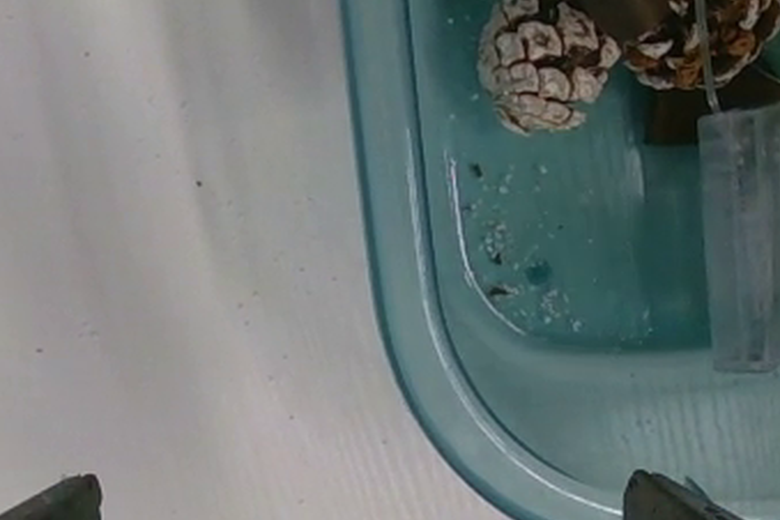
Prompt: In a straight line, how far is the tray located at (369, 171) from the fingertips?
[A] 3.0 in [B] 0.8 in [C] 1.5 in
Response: A

